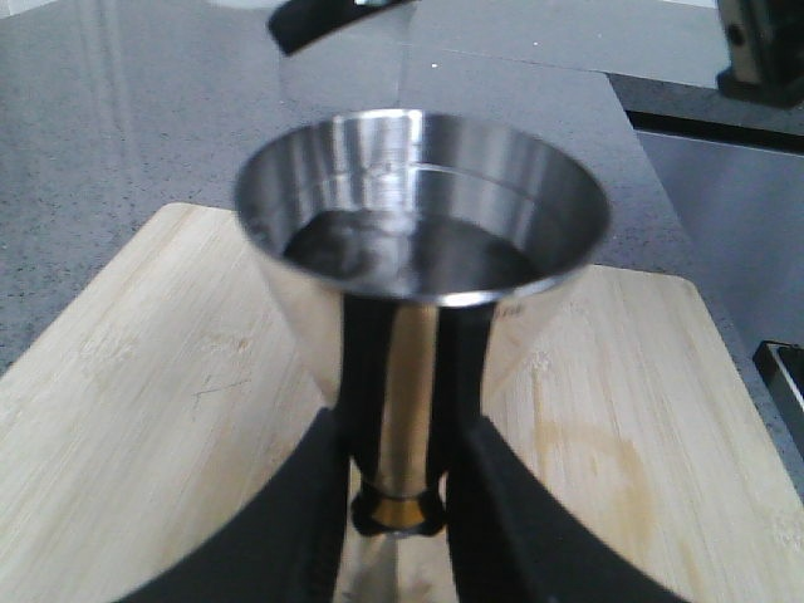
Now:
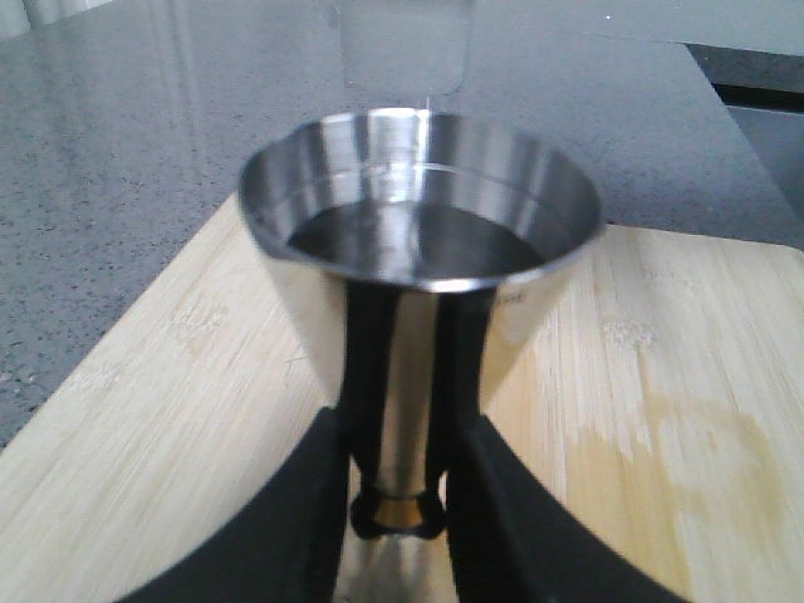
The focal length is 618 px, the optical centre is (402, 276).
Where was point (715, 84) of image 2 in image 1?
[628, 112]
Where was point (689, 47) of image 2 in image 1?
[608, 76]
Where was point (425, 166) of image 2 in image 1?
moved
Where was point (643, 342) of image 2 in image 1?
[539, 370]
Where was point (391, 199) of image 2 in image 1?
moved
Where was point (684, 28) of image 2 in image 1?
[605, 57]
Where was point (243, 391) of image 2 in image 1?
[149, 425]
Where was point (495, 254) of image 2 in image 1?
moved
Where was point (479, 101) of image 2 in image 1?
hidden
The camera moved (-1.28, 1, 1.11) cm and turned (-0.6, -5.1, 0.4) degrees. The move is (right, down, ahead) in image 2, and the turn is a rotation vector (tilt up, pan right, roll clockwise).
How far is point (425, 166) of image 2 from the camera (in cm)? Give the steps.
Match in image 1: it moved, so can't triangulate
Estimated depth ≈ 10.1 cm
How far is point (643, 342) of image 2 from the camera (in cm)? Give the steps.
Match in image 1: (539, 370)
Lens distortion: small
Without the rotation = (539, 370) rotated by (0.6, 5.1, -0.4) degrees = (598, 364)
Shift in x = 598 − 643 = -45 px
Pixels from centre = 598 − 402 = 196 px
Depth = (focal length × move right − pixels from centre × move ahead) / shift = (618 × (-1.28) − 196 × 1.11) / (-45) = (-791.04 − 217.56) / (-45) = -1008.6 / (-45) = 22.4 cm
